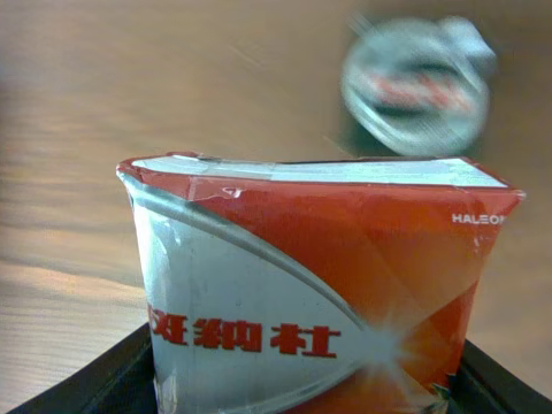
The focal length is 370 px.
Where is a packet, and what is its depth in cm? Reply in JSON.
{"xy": [314, 258], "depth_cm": 6.2}
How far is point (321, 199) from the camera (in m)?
0.061
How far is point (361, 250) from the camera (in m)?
0.061
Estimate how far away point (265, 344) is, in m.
0.064
